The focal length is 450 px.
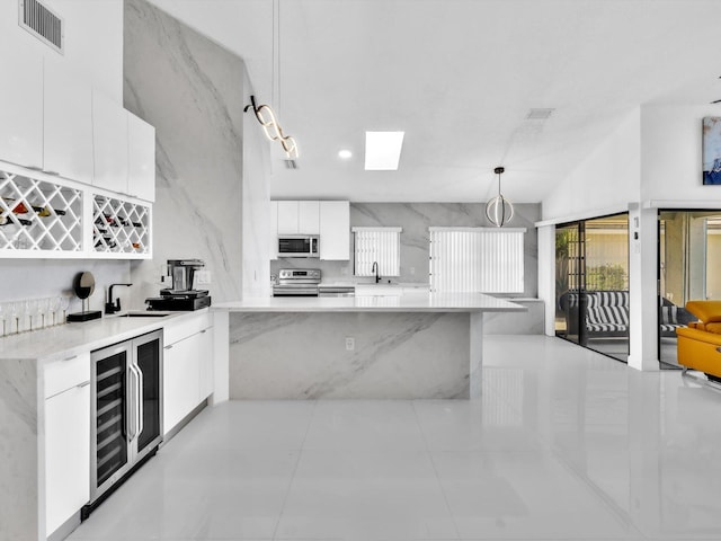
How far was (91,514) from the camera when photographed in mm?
2217

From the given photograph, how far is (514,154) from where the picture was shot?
6.24 metres

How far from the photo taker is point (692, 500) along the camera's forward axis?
2.34 meters

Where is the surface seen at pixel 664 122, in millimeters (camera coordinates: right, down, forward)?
(3496, -1706, 5195)

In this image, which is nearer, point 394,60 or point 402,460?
point 402,460

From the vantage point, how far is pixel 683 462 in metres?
2.79

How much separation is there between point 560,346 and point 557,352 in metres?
0.46

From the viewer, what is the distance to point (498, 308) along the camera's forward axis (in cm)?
372

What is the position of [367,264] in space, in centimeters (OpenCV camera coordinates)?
(13, -11, 790)

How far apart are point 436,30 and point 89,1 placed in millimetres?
2681

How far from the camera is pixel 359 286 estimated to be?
7496 mm

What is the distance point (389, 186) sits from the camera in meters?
7.23

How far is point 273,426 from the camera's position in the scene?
134 inches

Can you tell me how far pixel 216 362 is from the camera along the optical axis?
13.2 ft

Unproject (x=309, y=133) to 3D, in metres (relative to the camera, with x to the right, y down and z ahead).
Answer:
(-0.64, -1.70, 5.61)

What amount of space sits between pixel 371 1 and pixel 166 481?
3.73 meters

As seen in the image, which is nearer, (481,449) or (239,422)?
(481,449)

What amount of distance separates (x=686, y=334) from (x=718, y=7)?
3122mm

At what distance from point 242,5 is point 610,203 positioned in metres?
4.83

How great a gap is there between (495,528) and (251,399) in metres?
2.58

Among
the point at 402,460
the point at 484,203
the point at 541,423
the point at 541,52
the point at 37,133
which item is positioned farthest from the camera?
the point at 484,203

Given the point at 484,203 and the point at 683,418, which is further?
the point at 484,203

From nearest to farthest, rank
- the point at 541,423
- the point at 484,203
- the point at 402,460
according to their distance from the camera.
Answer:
1. the point at 402,460
2. the point at 541,423
3. the point at 484,203
